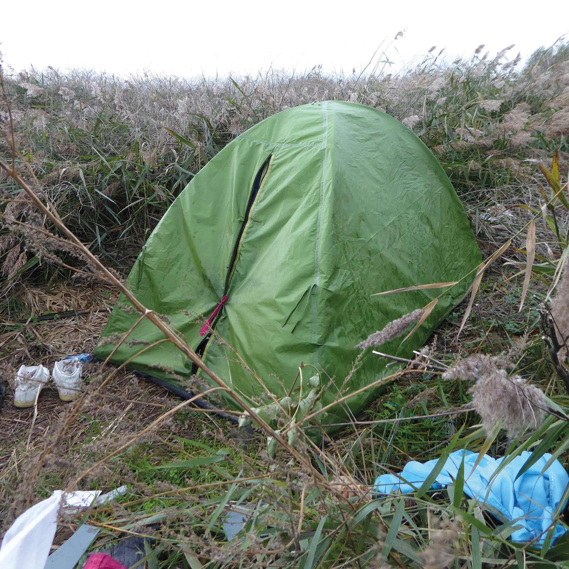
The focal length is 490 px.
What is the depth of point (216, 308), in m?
2.073
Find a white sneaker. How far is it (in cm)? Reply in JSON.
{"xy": [68, 378], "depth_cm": 206.5}
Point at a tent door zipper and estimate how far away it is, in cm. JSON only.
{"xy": [236, 251], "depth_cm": 206.5}
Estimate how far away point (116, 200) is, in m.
2.840
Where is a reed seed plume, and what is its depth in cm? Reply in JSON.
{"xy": [500, 395], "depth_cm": 107.7}
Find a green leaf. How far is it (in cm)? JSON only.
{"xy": [439, 465], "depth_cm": 128.3}
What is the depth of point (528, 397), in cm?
109.8
